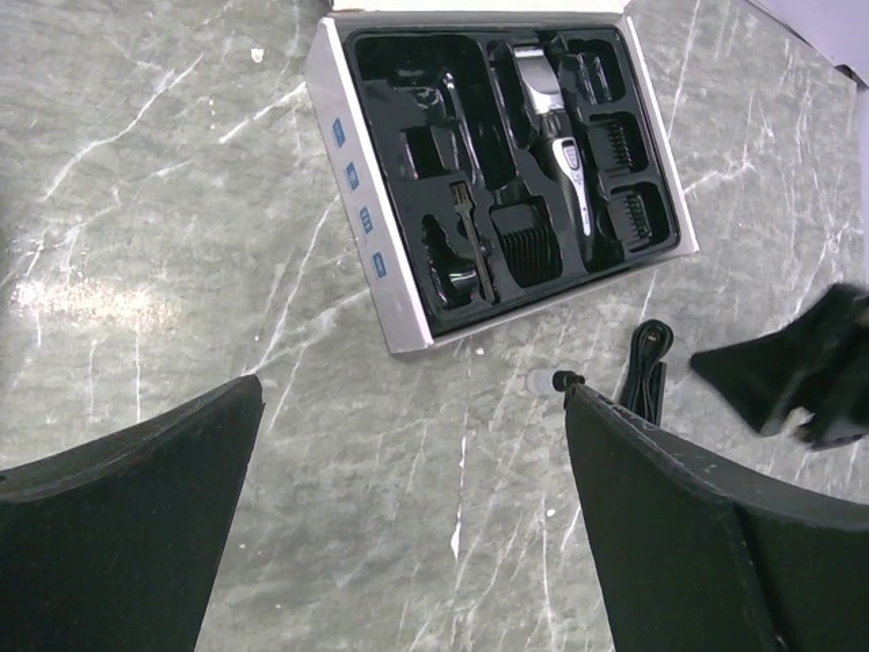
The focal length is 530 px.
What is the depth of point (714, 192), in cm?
56.2
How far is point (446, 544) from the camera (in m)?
0.38
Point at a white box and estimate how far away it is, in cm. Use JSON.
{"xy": [330, 87], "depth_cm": 33.0}
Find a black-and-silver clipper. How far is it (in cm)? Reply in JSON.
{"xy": [557, 150], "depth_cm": 39.8}
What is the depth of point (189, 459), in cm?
10.7
